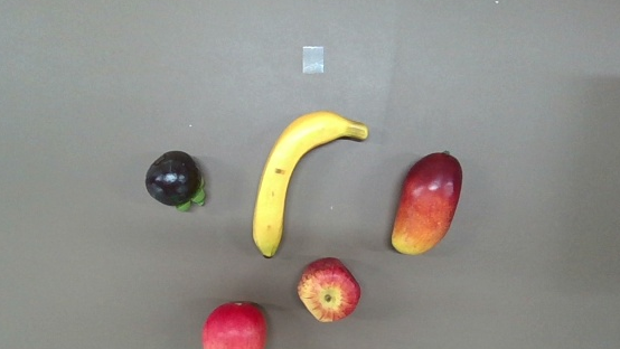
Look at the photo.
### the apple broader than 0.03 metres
Yes.

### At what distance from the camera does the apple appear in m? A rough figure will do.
Around 0.48 metres.

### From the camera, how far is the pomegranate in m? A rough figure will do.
About 0.48 metres.

